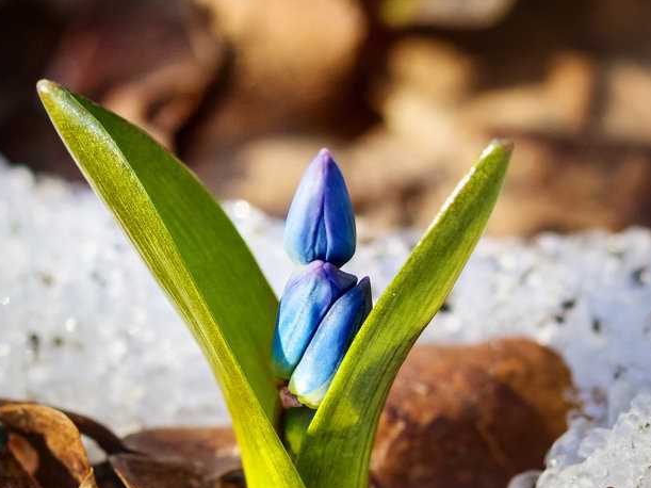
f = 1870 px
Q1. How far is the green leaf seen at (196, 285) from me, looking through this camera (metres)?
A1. 0.163 metres

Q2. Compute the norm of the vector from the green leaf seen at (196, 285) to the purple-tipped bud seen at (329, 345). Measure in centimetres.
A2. 1.3 centimetres

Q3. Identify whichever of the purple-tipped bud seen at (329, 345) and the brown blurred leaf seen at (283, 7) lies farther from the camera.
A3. the brown blurred leaf

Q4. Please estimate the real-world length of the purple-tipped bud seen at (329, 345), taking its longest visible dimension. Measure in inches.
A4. 0.5 inches

